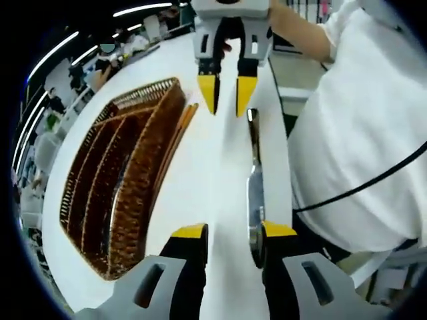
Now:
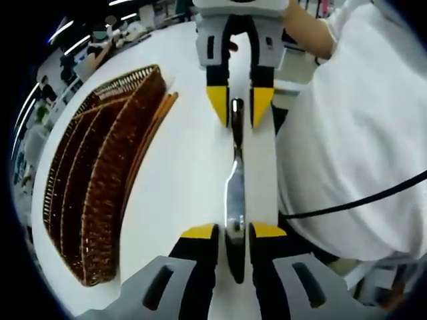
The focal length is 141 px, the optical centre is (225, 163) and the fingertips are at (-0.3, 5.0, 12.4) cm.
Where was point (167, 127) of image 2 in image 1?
[191, 135]
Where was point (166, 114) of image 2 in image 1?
[189, 123]
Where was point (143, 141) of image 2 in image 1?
[169, 147]
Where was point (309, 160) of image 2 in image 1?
[317, 158]
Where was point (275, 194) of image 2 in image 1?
[289, 192]
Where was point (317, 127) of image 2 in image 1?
[322, 128]
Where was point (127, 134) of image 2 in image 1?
[155, 140]
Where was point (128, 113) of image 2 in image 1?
[155, 121]
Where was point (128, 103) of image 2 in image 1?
[155, 112]
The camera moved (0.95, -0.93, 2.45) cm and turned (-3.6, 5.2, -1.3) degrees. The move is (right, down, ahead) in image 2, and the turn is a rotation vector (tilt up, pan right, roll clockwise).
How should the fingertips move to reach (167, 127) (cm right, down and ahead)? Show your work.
Same point in image 1: (191, 135)
Lens distortion: too large to triangulate
Estimated depth ≈ 17.5 cm
Right of the camera ≈ -7.8 cm
Down from the camera ≈ -4.9 cm
Offset = (right, down, depth) - fingertips = (-7.8, -4.9, 17.5) - (-0.3, 5.0, 12.4) = (-7.5, -9.9, 5.1) cm
Between the fingers? no
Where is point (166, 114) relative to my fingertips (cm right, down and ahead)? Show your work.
Same point in image 1: (189, 123)
Lens distortion: too large to triangulate
Estimated depth ≈ 18.6 cm
Right of the camera ≈ -8.7 cm
Down from the camera ≈ -7.3 cm
Offset = (right, down, depth) - fingertips = (-8.7, -7.3, 18.6) - (-0.3, 5.0, 12.4) = (-8.4, -12.3, 6.2) cm
Between the fingers? no
